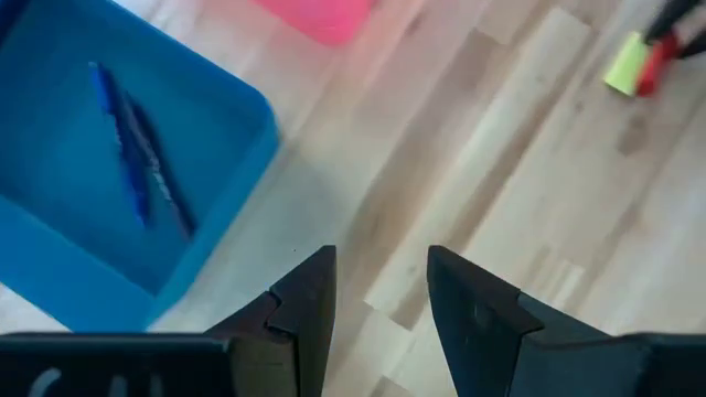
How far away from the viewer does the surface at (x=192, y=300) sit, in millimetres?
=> 288 millimetres.
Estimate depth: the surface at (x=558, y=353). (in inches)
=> 2.0 inches.
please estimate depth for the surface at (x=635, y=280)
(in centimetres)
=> 27.8 centimetres.
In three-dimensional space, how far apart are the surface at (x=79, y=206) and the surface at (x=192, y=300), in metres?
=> 0.120 metres.
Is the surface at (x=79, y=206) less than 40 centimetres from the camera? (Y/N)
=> Y.
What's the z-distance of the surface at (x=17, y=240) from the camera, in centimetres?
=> 28.7 centimetres.
